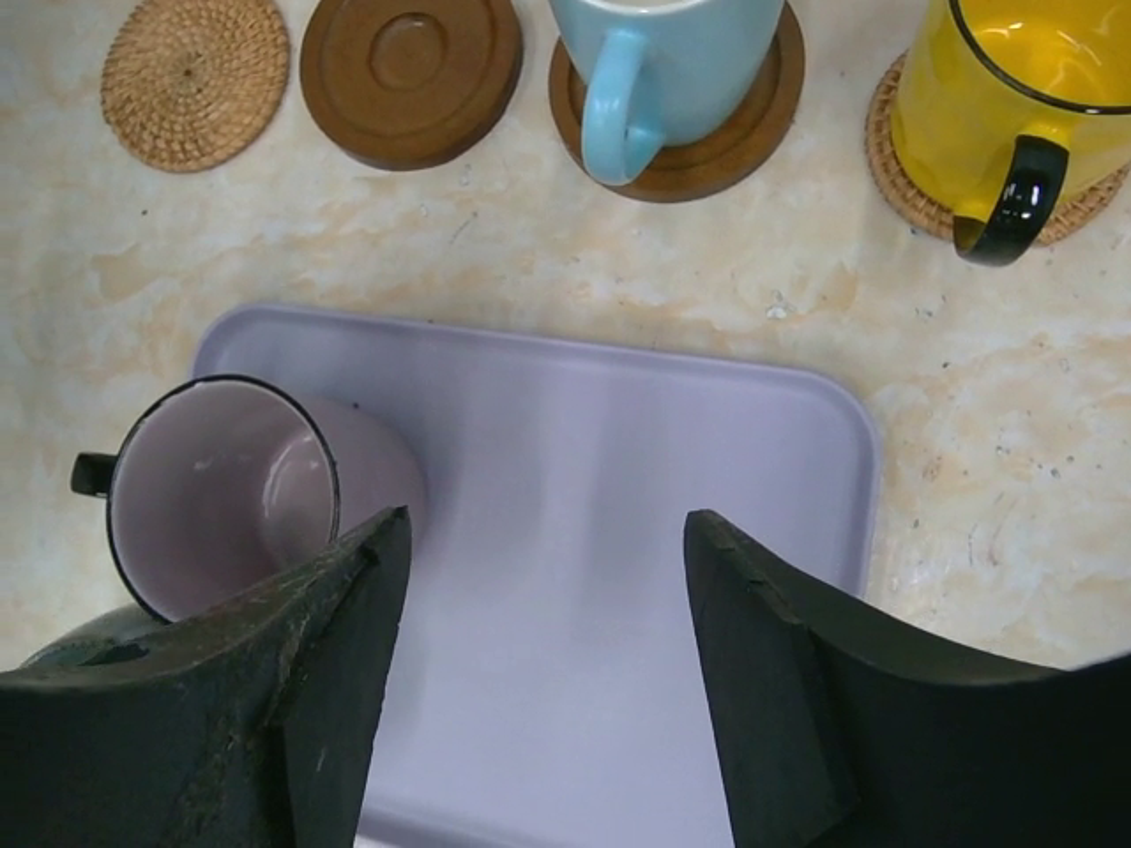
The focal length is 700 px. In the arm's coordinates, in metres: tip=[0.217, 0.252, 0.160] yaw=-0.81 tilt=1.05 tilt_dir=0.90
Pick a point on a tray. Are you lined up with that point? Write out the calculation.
Tray: at (548, 723)
Where the gripper would land if lowered vertically: (627, 532)
Offset right in the picture ≈ -0.034 m
Offset up in the picture ≈ -0.079 m
Picture right, in the arm's axes = (cos(yaw), sin(yaw)) = (cos(-0.81), sin(-0.81)) = (0.689, -0.724)
Picture up, in the arm's axes = (-sin(yaw), cos(yaw)) = (0.724, 0.689)
Move = offset right × picture right + offset up × picture up = -0.034 × (0.689, -0.724) + (-0.079) × (0.724, 0.689) = (-0.081, -0.030) m
Target = tip + move = (0.217, 0.252) + (-0.081, -0.030) = (0.136, 0.222) m
Distance to move = √((-0.081)² + (-0.030)²) = 0.086 m
Lined up (within 0.02 m)? 0.086 ≥ 0.02, so no
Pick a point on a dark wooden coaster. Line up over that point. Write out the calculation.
Dark wooden coaster: at (410, 80)
Where the gripper would land if lowered vertically: (627, 532)
Offset right in the picture ≈ -0.099 m
Offset up in the picture ≈ 0.209 m
Picture right, in the arm's axes = (cos(yaw), sin(yaw)) = (cos(-0.81), sin(-0.81)) = (0.689, -0.724)
Picture up, in the arm's axes = (-sin(yaw), cos(yaw)) = (0.724, 0.689)
Move = offset right × picture right + offset up × picture up = -0.099 × (0.689, -0.724) + 0.209 × (0.724, 0.689) = (0.083, 0.216) m
Target = tip + move = (0.217, 0.252) + (0.083, 0.216) = (0.300, 0.468) m
Distance to move = √(0.083² + 0.216²) = 0.231 m
Lined up already (within 0.02 m)? 0.231 ≥ 0.02, so no
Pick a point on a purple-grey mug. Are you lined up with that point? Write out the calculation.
Purple-grey mug: at (237, 477)
Where the gripper would land if lowered vertically: (627, 532)
Offset right in the picture ≈ -0.162 m
Offset up in the picture ≈ 0.021 m
Picture right, in the arm's axes = (cos(yaw), sin(yaw)) = (cos(-0.81), sin(-0.81)) = (0.689, -0.724)
Picture up, in the arm's axes = (-sin(yaw), cos(yaw)) = (0.724, 0.689)
Move = offset right × picture right + offset up × picture up = -0.162 × (0.689, -0.724) + 0.021 × (0.724, 0.689) = (-0.096, 0.132) m
Target = tip + move = (0.217, 0.252) + (-0.096, 0.132) = (0.121, 0.384) m
Distance to move = √((-0.096)² + 0.132²) = 0.163 m
Lined up (within 0.02 m)? 0.163 ≥ 0.02, so no
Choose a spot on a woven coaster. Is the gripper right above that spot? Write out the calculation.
Woven coaster: at (195, 71)
Where the gripper would land if lowered vertically: (627, 532)
Offset right in the picture ≈ -0.217 m
Offset up in the picture ≈ 0.230 m
Picture right, in the arm's axes = (cos(yaw), sin(yaw)) = (cos(-0.81), sin(-0.81)) = (0.689, -0.724)
Picture up, in the arm's axes = (-sin(yaw), cos(yaw)) = (0.724, 0.689)
Move = offset right × picture right + offset up × picture up = -0.217 × (0.689, -0.724) + 0.230 × (0.724, 0.689) = (0.017, 0.316) m
Target = tip + move = (0.217, 0.252) + (0.017, 0.316) = (0.234, 0.568) m
Distance to move = √(0.017² + 0.316²) = 0.316 m
Lined up (within 0.02 m)? 0.316 ≥ 0.02, so no
